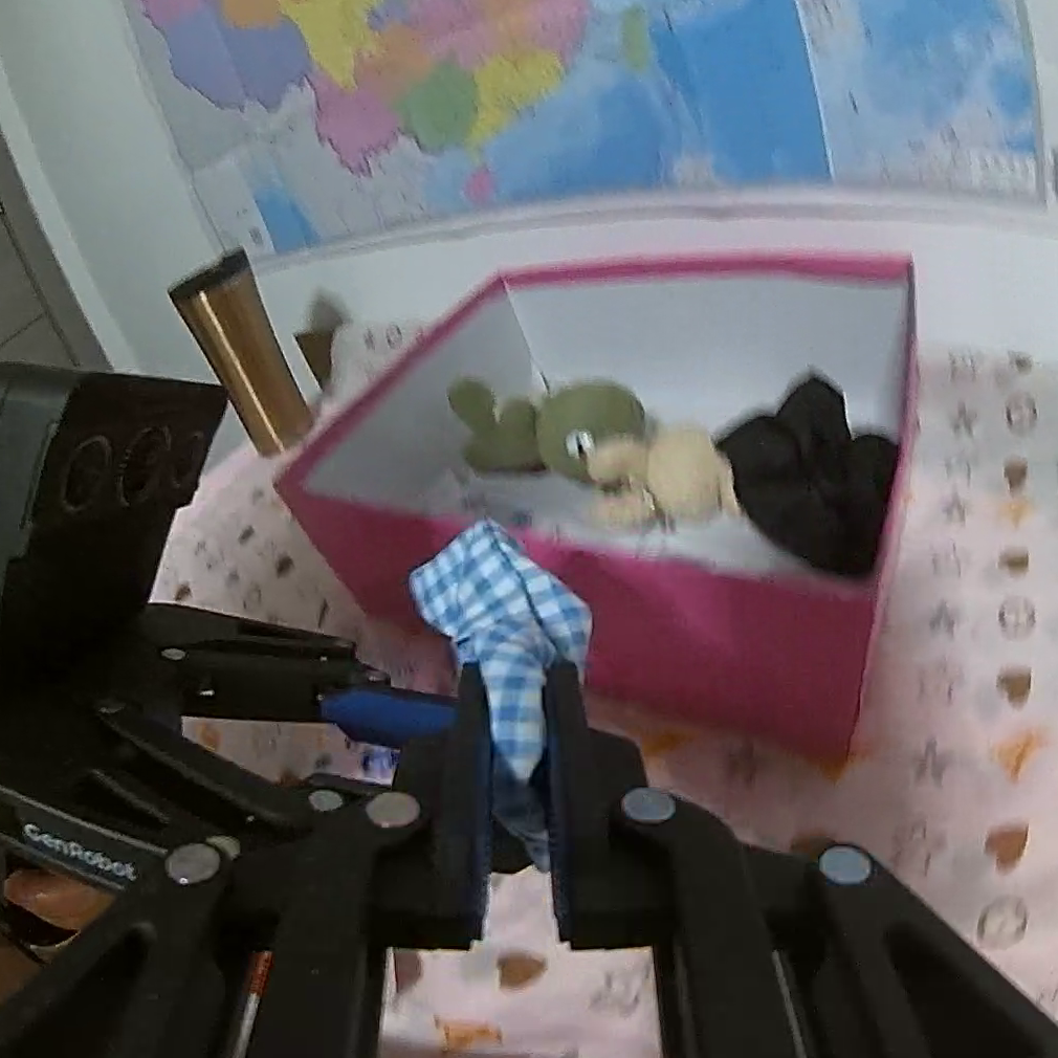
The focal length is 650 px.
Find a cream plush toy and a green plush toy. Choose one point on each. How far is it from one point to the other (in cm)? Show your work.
Cream plush toy: pixel (673, 481), depth ≈ 33.2 cm
Green plush toy: pixel (550, 433), depth ≈ 37.3 cm
Gap across the image ≈ 6.9 cm
Depth gap = 37.3 − 33.2 = 4.1 cm
Total distance = √(gap across the image² + depth gap²) = √(6.9² + 4.1²) = 8.0 cm
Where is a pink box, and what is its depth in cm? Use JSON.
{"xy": [712, 626], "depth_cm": 20.3}
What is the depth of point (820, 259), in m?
0.311
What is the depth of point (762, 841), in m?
0.209
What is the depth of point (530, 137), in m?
0.404
